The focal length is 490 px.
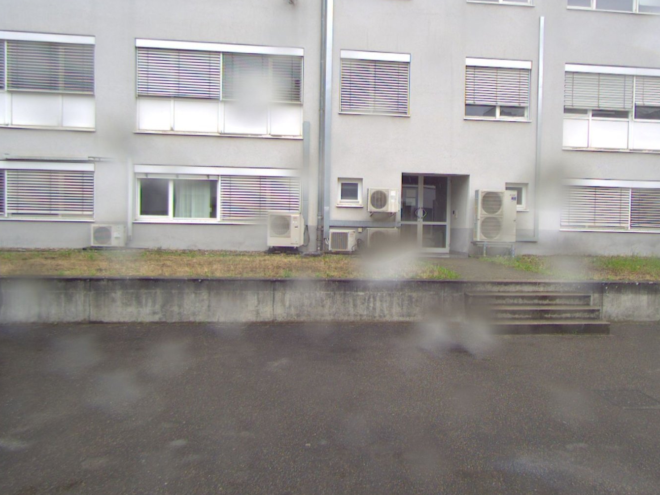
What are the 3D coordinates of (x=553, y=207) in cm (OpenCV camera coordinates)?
(633, -108, 1341)

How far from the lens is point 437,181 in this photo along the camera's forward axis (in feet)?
53.7

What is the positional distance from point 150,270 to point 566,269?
7179 mm

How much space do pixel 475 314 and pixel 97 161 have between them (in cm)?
1015

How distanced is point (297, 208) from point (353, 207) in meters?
1.53

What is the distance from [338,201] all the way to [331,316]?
5924 mm

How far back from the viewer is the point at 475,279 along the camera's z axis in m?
7.67

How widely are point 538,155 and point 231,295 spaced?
9893mm

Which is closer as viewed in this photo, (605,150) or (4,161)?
(4,161)

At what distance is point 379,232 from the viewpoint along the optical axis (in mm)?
12693

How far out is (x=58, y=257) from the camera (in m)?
9.83

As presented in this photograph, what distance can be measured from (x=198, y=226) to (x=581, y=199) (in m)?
10.6

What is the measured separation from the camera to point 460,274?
786cm

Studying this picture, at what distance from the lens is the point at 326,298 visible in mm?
7604

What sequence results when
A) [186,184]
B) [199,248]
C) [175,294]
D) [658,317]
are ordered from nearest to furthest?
1. [175,294]
2. [658,317]
3. [199,248]
4. [186,184]

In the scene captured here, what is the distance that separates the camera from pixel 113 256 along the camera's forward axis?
10281mm

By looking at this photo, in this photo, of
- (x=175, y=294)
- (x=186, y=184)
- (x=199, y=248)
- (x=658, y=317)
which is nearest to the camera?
(x=175, y=294)

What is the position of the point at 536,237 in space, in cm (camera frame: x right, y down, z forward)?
(581, -26, 1341)

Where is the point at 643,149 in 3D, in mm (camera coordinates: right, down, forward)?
(9004, -2718, 13496)

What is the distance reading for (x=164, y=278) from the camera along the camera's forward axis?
7511 mm

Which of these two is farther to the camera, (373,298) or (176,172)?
(176,172)

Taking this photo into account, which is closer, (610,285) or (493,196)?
(610,285)

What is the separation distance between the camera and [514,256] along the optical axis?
1161cm
